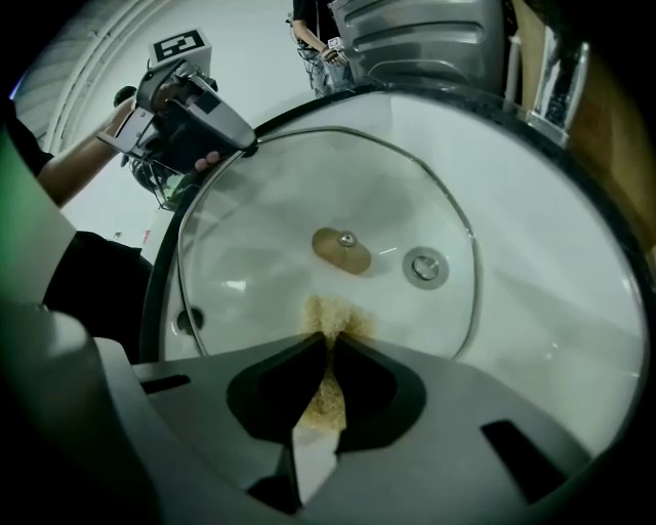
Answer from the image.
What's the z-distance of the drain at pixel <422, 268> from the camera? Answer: Approximately 17.8 centimetres.
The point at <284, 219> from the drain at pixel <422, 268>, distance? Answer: 19.7 centimetres or so.
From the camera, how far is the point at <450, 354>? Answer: I'd say 12.7 centimetres.
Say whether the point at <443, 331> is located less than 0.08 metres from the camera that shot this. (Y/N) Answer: N
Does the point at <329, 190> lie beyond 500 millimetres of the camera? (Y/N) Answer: N
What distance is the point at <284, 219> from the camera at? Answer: Close to 21.3 centimetres.
